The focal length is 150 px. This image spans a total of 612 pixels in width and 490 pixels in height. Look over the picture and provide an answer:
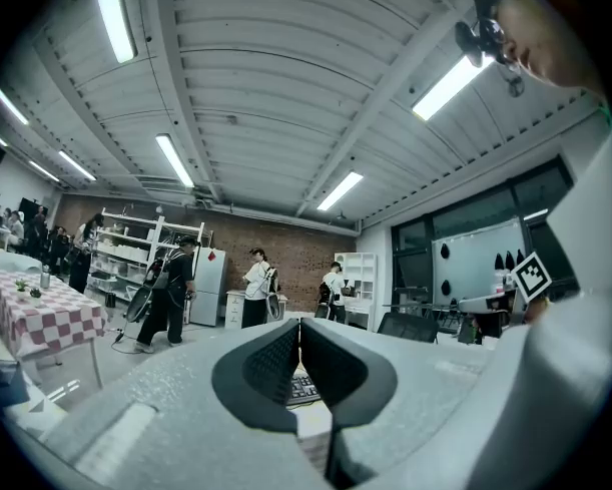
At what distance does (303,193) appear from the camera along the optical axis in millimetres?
3086

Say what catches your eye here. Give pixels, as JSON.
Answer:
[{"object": "keyboard", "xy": [302, 388]}]

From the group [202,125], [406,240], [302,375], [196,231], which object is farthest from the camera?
[406,240]

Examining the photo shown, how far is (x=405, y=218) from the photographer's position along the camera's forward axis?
3.079 m

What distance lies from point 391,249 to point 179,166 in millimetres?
4438

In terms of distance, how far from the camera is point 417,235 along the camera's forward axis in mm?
2925

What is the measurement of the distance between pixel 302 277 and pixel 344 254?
3.900 feet

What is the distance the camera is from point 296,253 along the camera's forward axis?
3.852m

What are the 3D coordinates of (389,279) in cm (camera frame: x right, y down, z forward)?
(190.4, 78.0, 319.2)

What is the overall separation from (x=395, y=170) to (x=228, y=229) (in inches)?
143.72

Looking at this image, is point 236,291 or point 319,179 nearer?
point 319,179

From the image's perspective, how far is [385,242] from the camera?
3349 mm

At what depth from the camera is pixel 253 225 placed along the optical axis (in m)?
3.624

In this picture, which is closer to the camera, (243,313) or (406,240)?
(243,313)

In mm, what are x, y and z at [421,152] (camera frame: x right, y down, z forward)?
(1617, -1279, 1633)

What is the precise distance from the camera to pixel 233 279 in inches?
127.59

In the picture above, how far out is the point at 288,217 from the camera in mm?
3497

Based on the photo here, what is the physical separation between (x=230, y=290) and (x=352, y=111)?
12.567ft
